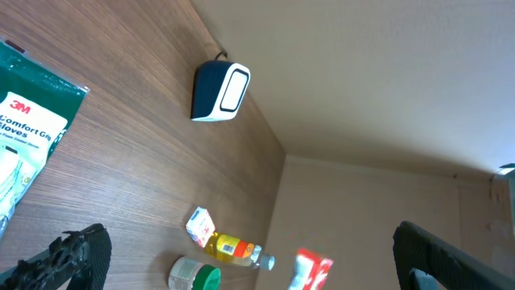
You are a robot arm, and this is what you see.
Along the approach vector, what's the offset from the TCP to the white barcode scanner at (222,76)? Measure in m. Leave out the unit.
0.398
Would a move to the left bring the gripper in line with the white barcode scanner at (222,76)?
yes
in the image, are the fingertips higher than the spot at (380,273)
yes
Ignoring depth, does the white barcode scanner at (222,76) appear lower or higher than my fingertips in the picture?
higher
